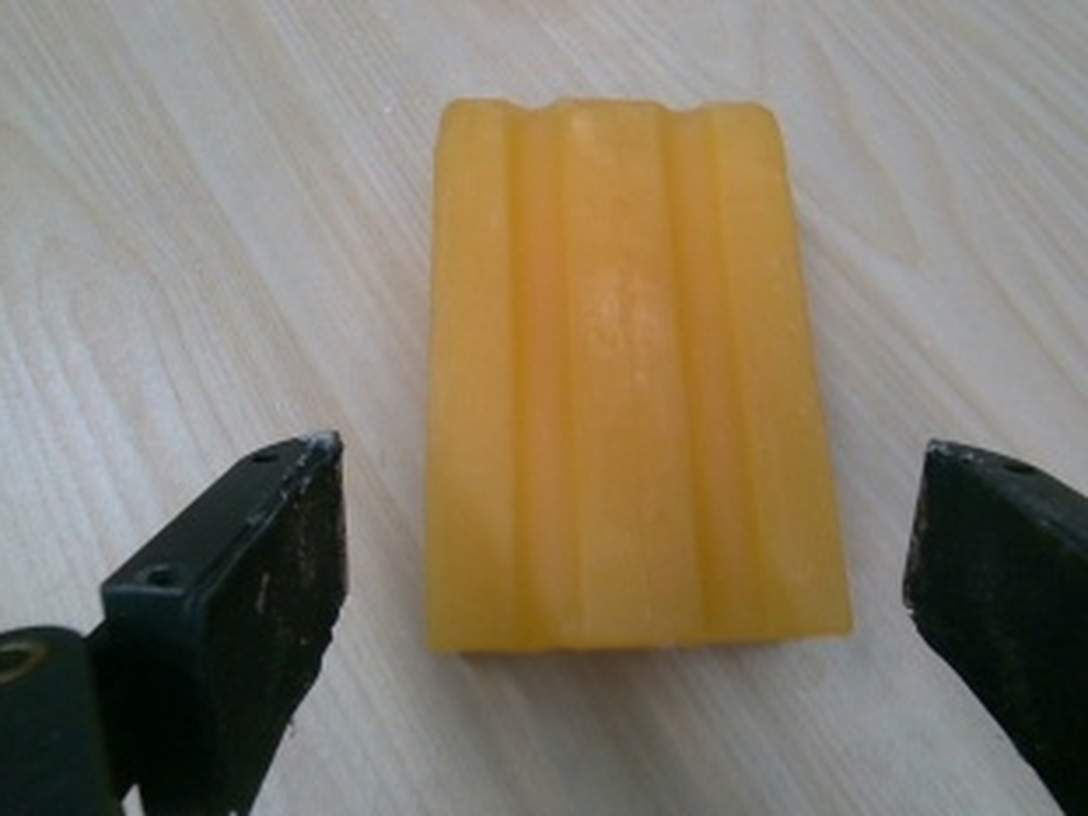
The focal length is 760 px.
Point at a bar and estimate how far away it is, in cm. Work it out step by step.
Pixel: (617, 369)
Opposite edges: (638, 103), (638, 649)
Size in the image = 649 − 103 = 546 px
True size ≈ 10.6 cm
Depth = focal length × true size / size in the image = 760 × 10.6 / 546 = 14.8 cm
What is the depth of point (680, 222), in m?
0.148
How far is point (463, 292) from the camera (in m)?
0.142
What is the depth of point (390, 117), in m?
0.187
